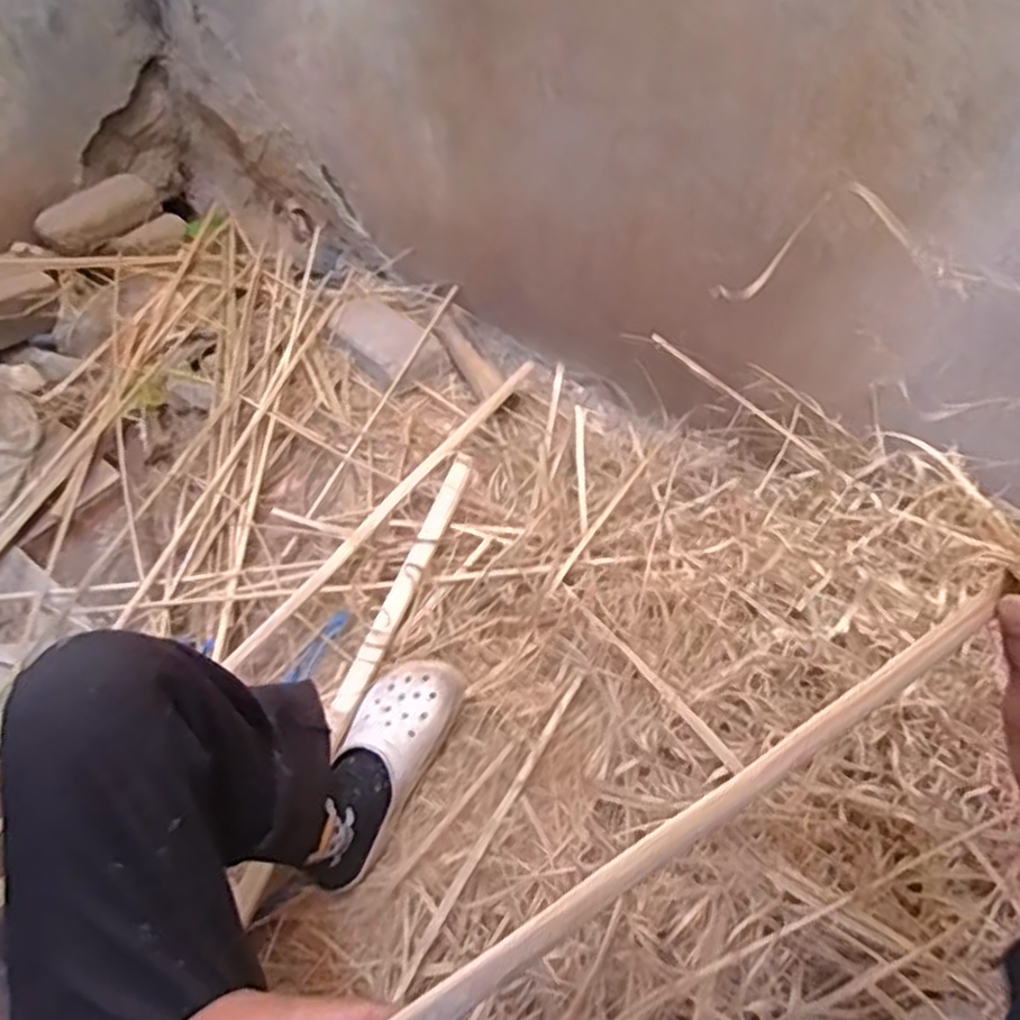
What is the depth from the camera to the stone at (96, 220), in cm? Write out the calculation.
Edges: (43, 242), (152, 186)
True span across the line of sight ≈ 22.3 cm
Span in pixels = √((152 − 43)² + (242 − 186)²) = 123 px
Focal length ≈ 790 px
Depth = focal length × true span ÷ span in pixels = 790 × 22.3 ÷ 123 = 143.2 cm
